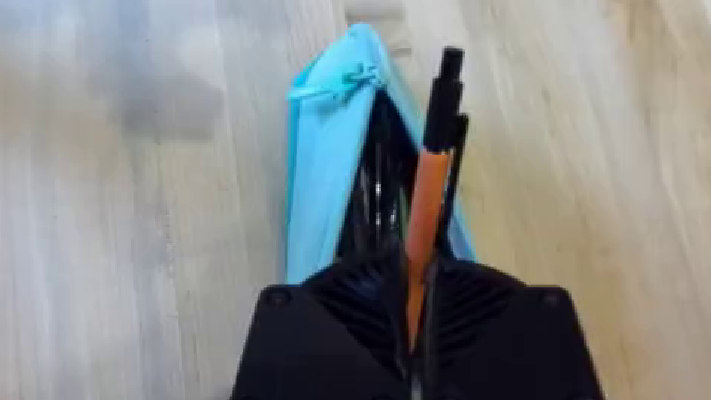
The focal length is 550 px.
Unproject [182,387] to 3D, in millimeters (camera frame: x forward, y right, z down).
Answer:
(338, -103, 113)

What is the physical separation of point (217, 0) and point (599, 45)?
0.985ft

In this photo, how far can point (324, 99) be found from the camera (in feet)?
1.084

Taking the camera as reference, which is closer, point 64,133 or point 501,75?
point 64,133

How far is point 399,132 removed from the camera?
0.337 meters

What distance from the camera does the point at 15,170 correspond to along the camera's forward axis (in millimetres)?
362

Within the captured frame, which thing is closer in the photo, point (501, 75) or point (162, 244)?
point (162, 244)

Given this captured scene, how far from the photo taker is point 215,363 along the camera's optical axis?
34.4 cm

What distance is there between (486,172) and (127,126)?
24.6 centimetres

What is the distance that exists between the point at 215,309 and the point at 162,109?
0.139 meters

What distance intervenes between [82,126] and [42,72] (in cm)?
4.5

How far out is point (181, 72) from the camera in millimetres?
390

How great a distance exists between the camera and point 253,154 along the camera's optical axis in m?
0.380

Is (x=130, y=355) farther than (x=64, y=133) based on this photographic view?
No

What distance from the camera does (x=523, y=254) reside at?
38.1cm

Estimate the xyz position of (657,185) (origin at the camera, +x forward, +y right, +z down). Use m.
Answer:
(0.408, 0.237, -0.011)

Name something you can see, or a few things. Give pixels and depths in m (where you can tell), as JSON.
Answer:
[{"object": "bag", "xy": [338, 147], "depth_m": 0.296}, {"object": "pen", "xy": [427, 208]}]

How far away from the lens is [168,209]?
0.365 meters
